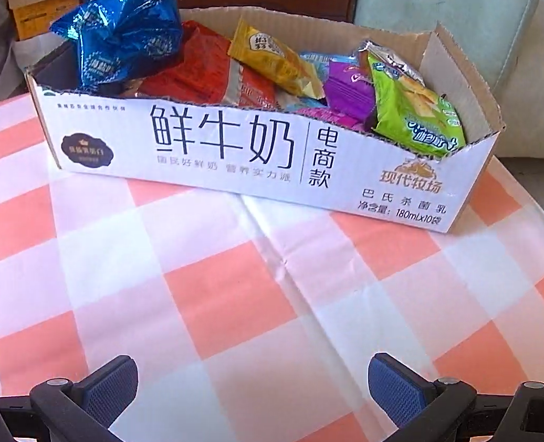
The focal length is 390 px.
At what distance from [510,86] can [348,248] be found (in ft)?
1.363

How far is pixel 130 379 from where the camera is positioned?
113mm

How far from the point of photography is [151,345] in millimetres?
185

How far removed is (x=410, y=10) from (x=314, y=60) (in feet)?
0.958

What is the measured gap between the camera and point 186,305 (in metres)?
0.200

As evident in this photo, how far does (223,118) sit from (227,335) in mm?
115

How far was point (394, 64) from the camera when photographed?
273mm

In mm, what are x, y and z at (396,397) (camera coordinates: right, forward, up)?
(38, 105, -52)

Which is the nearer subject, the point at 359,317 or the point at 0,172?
the point at 359,317

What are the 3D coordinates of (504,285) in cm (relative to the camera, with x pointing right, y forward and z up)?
(15.7, 22.8, -3.9)

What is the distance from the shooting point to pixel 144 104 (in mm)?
206

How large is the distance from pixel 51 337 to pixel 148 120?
0.133 metres

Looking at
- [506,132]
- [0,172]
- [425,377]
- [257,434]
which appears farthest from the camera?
[506,132]

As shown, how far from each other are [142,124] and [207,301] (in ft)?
0.358

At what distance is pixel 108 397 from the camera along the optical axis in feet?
0.319

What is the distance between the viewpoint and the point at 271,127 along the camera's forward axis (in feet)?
0.675

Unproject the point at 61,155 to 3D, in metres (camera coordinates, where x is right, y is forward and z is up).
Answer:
(-0.147, 0.247, 0.050)

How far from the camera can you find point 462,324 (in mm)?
206

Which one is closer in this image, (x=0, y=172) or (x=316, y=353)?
(x=316, y=353)

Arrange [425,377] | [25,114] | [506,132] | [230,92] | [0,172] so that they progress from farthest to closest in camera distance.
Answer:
[506,132], [25,114], [0,172], [230,92], [425,377]

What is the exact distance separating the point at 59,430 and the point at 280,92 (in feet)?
0.881

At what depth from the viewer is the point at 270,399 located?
173mm
